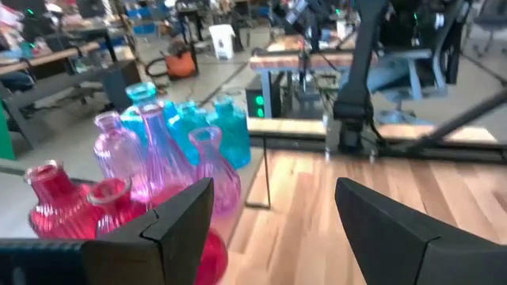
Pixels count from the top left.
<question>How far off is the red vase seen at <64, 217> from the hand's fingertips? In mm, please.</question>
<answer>227 mm</answer>
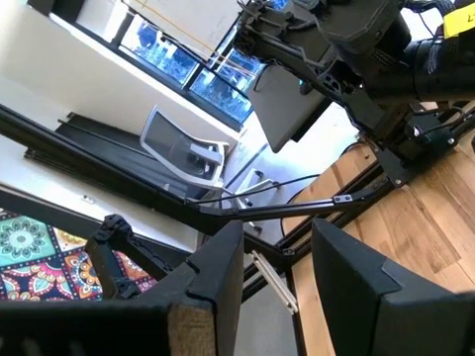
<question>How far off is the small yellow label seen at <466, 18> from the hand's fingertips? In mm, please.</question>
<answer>218 mm</answer>
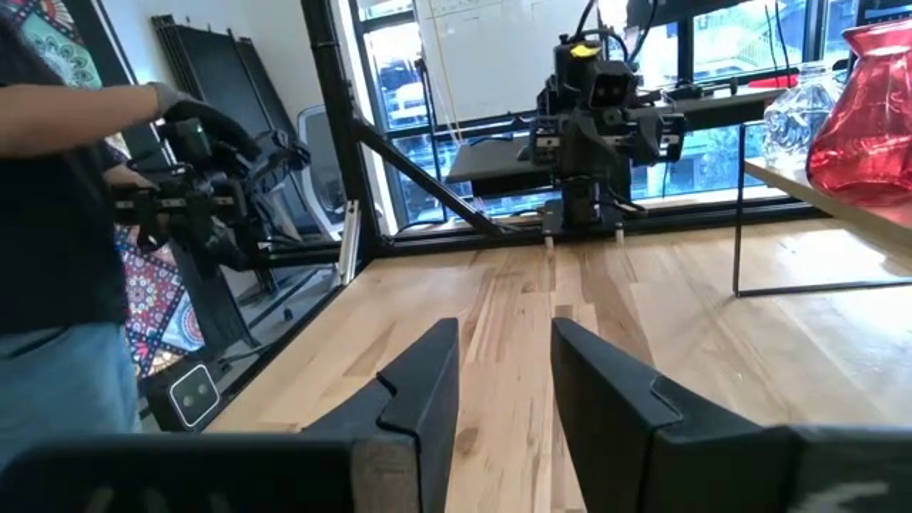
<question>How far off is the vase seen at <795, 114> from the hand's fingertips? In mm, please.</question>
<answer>388 mm</answer>
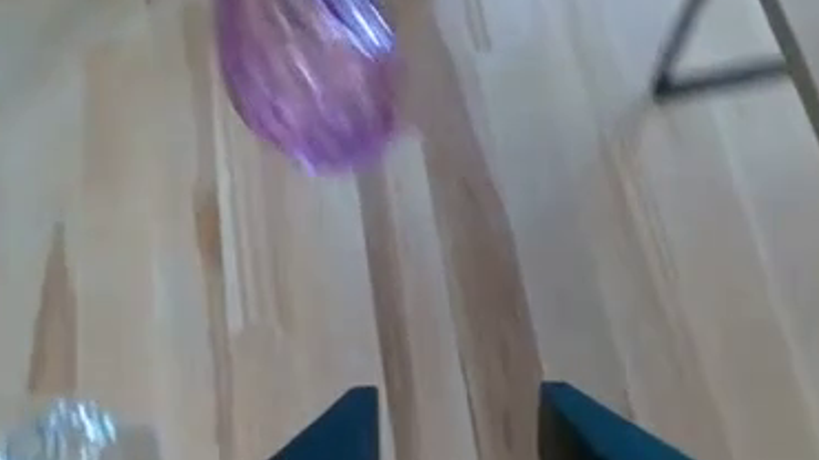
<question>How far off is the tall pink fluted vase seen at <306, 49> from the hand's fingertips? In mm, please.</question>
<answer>146 mm</answer>
